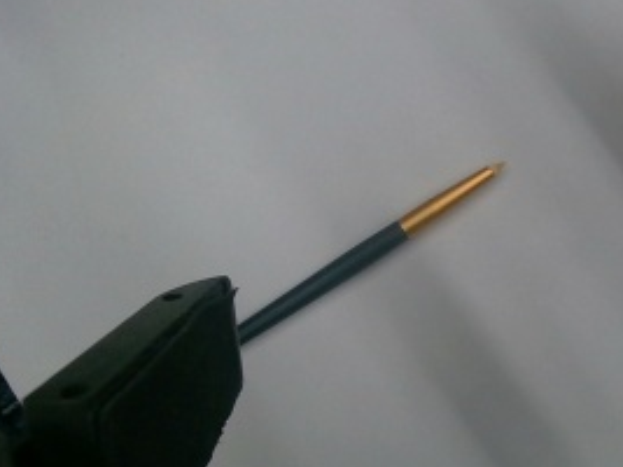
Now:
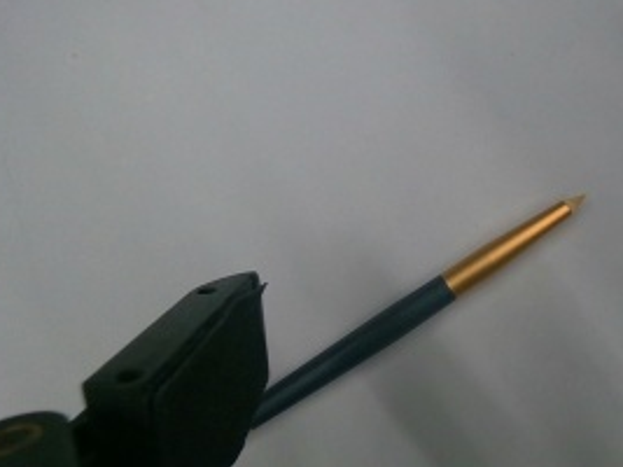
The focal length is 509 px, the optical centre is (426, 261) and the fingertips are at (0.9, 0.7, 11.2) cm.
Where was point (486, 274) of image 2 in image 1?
[431, 219]
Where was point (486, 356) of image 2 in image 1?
[439, 284]
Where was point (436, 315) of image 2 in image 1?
[394, 250]
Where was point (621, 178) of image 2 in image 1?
[532, 150]
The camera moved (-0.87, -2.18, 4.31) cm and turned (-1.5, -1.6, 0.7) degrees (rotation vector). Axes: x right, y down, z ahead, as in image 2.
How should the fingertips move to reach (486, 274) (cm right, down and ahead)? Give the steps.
In image 1: (431, 219)
Lens distortion: small
Corrected for the turn = (431, 219) rotated by (1.5, 1.6, -0.7) degrees = (445, 205)
Disparity in y = 205 - 274 = -69 px
Pixels from centre = 205 - 261 = -56 px
Depth = (focal length * move down - pixels from centre * move ahead) / disparity = (509 * (-2.18) - (-56) * 4.31) / (-69) = (-1109.62 - (-241.36)) / (-69) = -868.26 / (-69) = 12.6 cm
Right of the camera = (x - centre x) * depth / focal length = (486 - 426) * 12.6 / 509 = 1.5 cm
Down from the camera = (y - centre y) * depth / focal length = (274 - 261) * 12.6 / 509 = 0.3 cm
From the fingertips = (right, down, depth) - fingertips = (1.5, 0.3, 12.6) - (0.9, 0.7, 11.2) = (0.6, -0.4, 1.4) cm
Between the fingers? maybe
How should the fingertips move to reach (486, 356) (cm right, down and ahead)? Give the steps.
In image 1: (439, 284)
Lens distortion: small
Corrected for the turn = (439, 284) rotated by (1.5, 1.6, -0.7) degrees = (453, 270)
Disparity in y = 270 - 356 = -86 px
Pixels from centre = 270 - 261 = 9 px
Depth = (focal length * move down - pixels from centre * move ahead) / disparity = (509 * (-2.18) - 9 * 4.31) / (-86) = (-1109.62 - 38.79) / (-86) = -1148.41 / (-86) = 13.4 cm
Right of the camera = (x - centre x) * depth / focal length = (486 - 426) * 13.4 / 509 = 1.6 cm
Down from the camera = (y - centre y) * depth / focal length = (356 - 261) * 13.4 / 509 = 2.5 cm
From the fingertips = (right, down, depth) - fingertips = (1.6, 2.5, 13.4) - (0.9, 0.7, 11.2) = (0.7, 1.8, 2.2) cm
Between the fingers? no
